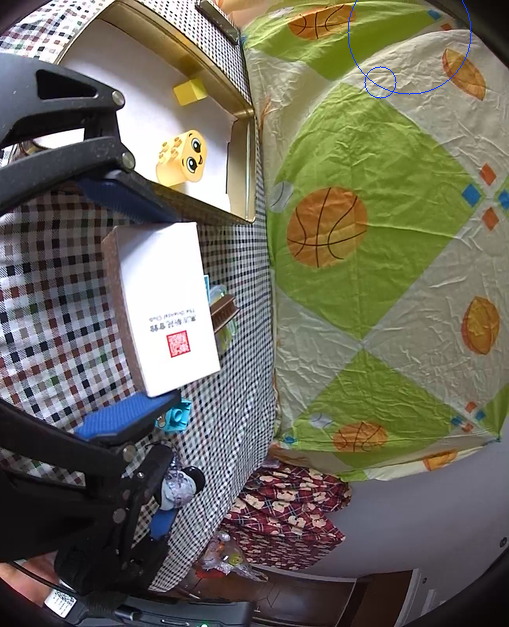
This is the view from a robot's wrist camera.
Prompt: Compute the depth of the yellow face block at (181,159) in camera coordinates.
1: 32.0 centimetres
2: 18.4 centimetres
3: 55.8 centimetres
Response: 2

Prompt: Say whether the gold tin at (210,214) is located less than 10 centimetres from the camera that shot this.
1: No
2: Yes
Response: 1

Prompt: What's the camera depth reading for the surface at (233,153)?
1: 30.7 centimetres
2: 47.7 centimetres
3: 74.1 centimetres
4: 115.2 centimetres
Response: 1

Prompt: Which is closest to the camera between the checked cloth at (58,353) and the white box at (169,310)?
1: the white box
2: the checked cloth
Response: 1

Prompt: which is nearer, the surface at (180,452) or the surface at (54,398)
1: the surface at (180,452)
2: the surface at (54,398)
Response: 2

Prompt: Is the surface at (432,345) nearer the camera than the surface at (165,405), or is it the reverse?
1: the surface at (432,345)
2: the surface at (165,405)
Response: 2

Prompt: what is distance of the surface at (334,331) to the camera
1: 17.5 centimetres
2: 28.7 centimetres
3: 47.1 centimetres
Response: 3

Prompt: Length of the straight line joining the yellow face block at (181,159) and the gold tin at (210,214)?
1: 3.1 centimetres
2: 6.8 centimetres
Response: 2

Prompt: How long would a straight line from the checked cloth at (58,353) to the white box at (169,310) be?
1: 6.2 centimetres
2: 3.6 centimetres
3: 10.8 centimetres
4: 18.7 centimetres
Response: 3

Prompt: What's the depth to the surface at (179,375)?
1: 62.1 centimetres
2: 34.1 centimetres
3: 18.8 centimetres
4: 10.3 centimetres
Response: 4

